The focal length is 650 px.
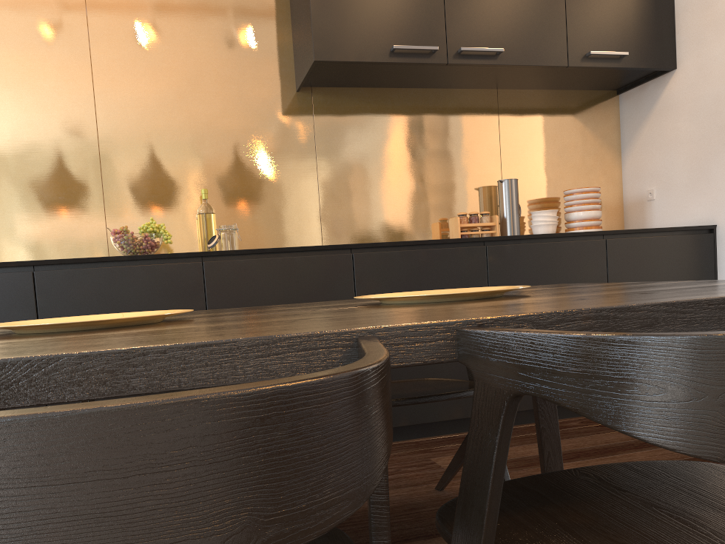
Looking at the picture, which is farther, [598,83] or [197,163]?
[598,83]

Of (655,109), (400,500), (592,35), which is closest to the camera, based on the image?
(400,500)

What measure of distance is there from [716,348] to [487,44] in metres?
3.02

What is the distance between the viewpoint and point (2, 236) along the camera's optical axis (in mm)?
3095

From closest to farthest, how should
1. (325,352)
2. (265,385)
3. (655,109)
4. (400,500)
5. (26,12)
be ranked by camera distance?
1. (265,385)
2. (325,352)
3. (400,500)
4. (26,12)
5. (655,109)

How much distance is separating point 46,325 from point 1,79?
264 cm

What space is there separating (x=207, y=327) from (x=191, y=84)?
9.00 feet

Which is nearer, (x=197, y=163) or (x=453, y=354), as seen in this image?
(x=453, y=354)

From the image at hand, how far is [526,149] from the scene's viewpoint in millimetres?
3845

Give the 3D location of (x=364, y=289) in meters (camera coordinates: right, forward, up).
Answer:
(0.01, 2.83, -0.08)

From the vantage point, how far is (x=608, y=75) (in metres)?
3.68

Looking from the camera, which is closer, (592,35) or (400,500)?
(400,500)

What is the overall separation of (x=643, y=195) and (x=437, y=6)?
1.63 meters

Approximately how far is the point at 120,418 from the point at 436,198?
11.2ft

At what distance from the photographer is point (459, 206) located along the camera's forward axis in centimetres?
373

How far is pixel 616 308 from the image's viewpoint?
770mm

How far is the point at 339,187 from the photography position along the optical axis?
139 inches

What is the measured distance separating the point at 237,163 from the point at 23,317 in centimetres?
134

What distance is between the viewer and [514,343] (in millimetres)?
636

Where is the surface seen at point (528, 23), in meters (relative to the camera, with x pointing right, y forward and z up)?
(0.82, 3.33, 1.22)

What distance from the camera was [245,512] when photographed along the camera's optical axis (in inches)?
15.1

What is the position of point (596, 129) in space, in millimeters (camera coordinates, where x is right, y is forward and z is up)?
(1389, 3974, 843)

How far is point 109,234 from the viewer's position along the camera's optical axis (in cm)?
322
